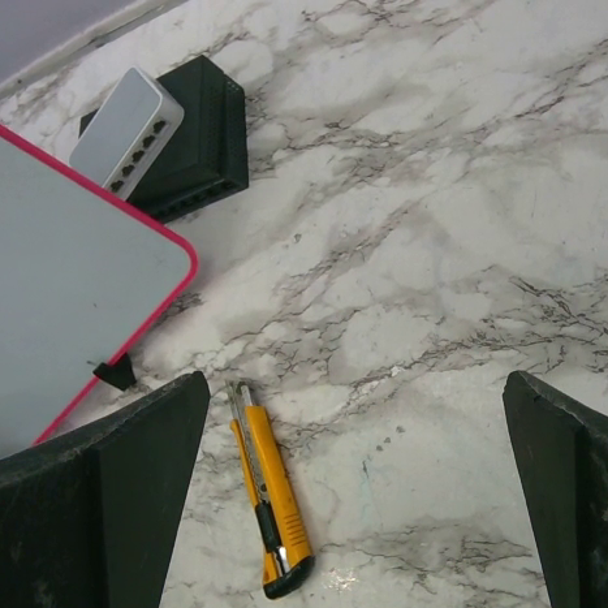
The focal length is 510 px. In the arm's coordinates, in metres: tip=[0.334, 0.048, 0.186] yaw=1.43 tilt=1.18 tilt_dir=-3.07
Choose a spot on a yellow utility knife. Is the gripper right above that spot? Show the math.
Yellow utility knife: at (289, 559)
Where the gripper would land: (504, 415)
Offset right in the image: about -0.142 m
Offset up in the image: about -0.085 m
Image right, in the arm's axes = (cos(yaw), sin(yaw)) = (cos(1.43), sin(1.43)) = (0.140, 0.990)
Image up, in the arm's axes = (-sin(yaw), cos(yaw)) = (-0.990, 0.140)
Move = offset right * image right + offset up * image up = -0.142 * (0.140, 0.990) + (-0.085) * (-0.990, 0.140) = (0.064, -0.152) m
New position = tip + move = (0.334, 0.048) + (0.064, -0.152) = (0.398, -0.104) m
Length of the move = sqrt(0.064^2 + (-0.152)^2) = 0.165 m
Lined up (within 0.02 m)? 0.165 >= 0.02, so no
